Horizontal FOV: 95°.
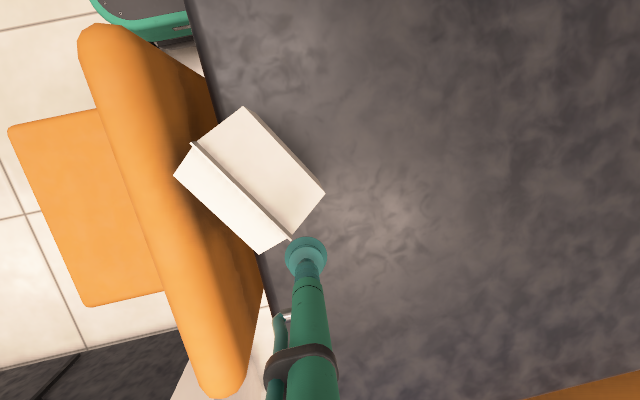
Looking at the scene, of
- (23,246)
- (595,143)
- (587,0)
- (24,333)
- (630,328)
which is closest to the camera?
(587,0)

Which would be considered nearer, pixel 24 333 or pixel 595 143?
pixel 595 143

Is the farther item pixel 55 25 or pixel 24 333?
pixel 24 333

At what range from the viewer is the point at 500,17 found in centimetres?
37.0

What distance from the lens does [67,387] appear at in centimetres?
103.0

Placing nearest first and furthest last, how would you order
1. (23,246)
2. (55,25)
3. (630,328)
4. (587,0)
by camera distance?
(587,0), (630,328), (55,25), (23,246)

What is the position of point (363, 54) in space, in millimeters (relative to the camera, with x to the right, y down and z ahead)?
(54, -181, 366)

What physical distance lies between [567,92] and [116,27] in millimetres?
538

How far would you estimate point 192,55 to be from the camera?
103.1cm

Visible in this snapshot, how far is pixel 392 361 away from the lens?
0.470m

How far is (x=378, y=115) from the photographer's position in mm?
384

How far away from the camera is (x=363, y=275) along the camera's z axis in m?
0.432

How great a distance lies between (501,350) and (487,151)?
33.0 centimetres

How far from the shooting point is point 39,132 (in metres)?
0.608

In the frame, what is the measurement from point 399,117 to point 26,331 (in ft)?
5.455

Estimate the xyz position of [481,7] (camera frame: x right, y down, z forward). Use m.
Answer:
(0.201, -0.239, 0.366)

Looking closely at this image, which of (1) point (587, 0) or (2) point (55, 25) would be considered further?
(2) point (55, 25)

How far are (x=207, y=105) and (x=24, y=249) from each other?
3.953 ft

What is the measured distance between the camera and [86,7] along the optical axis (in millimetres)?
973

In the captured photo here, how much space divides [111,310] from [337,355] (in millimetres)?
1180

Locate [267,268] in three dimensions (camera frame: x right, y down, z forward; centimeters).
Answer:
(-7.5, 9.7, 41.8)

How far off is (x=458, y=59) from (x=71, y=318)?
1.596m

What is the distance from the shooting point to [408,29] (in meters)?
0.364
